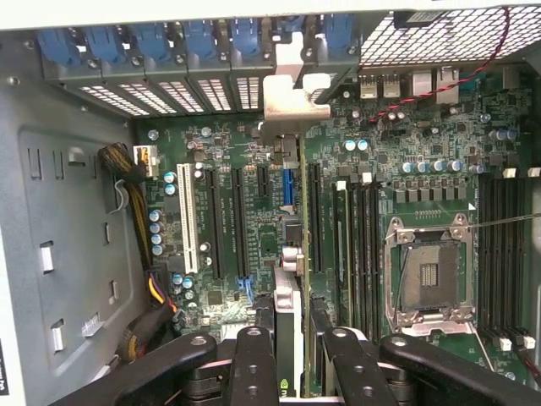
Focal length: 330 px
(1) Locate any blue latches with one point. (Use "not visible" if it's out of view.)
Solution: [152, 47]
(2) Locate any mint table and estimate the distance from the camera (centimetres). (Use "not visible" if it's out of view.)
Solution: not visible
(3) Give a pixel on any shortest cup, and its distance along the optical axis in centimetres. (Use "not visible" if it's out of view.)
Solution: not visible
